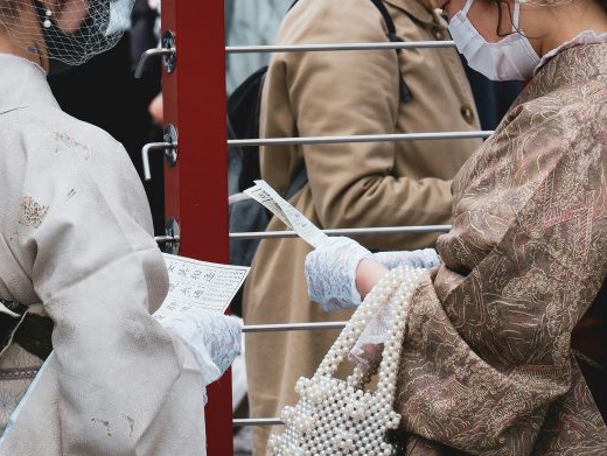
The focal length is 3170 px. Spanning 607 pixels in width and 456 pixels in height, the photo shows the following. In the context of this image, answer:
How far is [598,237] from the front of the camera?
441 centimetres

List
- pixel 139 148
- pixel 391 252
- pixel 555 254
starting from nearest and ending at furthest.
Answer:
pixel 555 254, pixel 391 252, pixel 139 148

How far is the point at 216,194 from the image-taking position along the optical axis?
18.5ft

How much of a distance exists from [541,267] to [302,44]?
1896 millimetres

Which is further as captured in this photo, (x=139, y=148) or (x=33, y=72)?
(x=139, y=148)

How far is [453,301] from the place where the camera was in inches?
181

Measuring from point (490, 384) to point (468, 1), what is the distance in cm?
67

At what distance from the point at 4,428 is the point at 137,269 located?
1.13ft

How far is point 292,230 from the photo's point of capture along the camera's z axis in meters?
5.72

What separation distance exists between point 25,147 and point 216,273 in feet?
2.51

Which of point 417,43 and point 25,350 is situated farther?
point 417,43

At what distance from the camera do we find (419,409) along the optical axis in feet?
15.2

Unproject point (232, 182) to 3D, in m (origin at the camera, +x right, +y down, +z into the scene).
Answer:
(-0.19, -0.12, 8.58)

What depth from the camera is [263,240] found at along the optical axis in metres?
7.01

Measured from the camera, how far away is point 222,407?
5.80 m

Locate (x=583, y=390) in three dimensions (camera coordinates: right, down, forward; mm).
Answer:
(409, 238, 4662)

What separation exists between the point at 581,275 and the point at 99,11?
909 millimetres

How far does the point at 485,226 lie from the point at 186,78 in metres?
1.16

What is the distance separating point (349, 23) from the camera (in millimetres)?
6492

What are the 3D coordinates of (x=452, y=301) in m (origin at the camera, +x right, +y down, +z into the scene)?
(0.22, 0.11, 4.60)

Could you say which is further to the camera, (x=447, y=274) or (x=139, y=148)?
(x=139, y=148)

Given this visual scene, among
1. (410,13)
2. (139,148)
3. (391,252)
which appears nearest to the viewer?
(391,252)

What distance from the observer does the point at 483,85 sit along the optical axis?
789cm
